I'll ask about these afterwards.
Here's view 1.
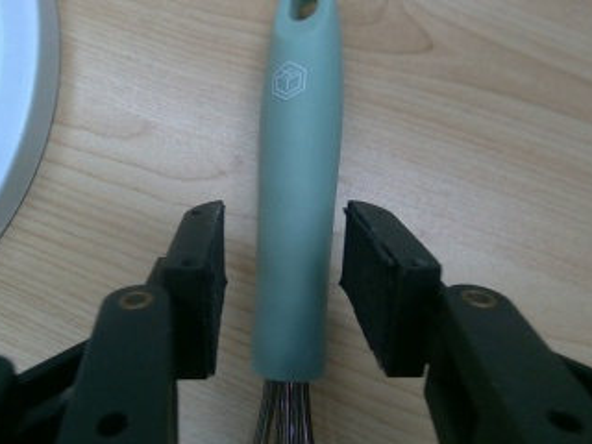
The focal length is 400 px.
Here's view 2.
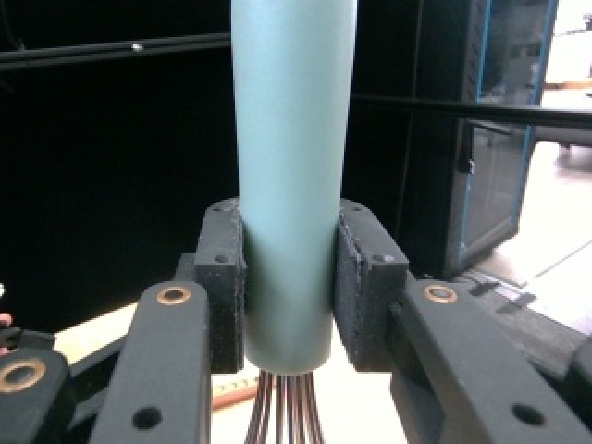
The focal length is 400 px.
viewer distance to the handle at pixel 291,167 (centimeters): 8.3
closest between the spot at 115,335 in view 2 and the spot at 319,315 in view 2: spot at 319,315 in view 2
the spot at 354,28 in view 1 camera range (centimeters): 14.1
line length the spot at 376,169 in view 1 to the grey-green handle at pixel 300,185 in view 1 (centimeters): 5.3
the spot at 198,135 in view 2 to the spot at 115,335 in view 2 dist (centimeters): 83.0
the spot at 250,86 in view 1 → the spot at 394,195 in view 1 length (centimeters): 6.2
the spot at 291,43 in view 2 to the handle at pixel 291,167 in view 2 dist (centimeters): 2.4
